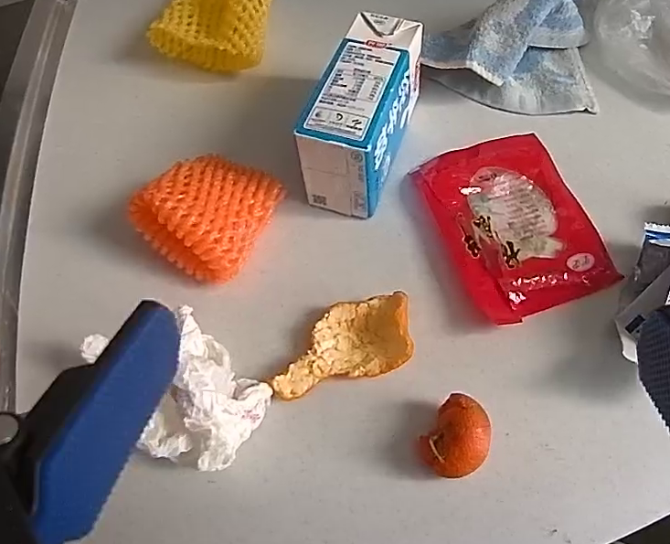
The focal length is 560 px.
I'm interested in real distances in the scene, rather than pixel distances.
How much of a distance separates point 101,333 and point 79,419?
0.233 metres

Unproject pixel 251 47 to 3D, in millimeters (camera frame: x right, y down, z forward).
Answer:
(-58, -147, 351)

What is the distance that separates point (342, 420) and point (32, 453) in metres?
0.209

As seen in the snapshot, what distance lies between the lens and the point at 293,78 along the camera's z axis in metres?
0.374

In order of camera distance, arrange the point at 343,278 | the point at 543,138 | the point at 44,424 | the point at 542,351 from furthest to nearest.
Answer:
1. the point at 543,138
2. the point at 343,278
3. the point at 542,351
4. the point at 44,424

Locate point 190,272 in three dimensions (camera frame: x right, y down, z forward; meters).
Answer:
(-0.078, 0.002, 0.297)

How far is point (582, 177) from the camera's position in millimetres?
327

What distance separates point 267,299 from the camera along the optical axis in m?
0.301

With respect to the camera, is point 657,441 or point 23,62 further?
point 23,62

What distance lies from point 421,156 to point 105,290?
206mm

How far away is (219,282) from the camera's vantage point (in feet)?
1.001

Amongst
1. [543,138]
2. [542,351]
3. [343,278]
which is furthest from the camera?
[543,138]

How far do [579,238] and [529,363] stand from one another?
84 millimetres

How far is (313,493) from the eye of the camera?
25.5cm

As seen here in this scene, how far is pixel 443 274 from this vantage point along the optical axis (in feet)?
0.992

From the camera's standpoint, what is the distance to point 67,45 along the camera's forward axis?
15.92 inches

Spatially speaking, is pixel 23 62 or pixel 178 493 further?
pixel 23 62

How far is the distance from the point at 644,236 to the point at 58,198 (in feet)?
1.181

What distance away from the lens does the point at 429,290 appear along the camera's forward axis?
30.0 cm

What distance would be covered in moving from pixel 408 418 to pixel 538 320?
0.288ft

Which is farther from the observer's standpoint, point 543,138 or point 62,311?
point 543,138

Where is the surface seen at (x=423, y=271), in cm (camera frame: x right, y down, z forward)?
(4.8, 0.0, 30.4)

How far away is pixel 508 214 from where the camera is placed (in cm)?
31.5
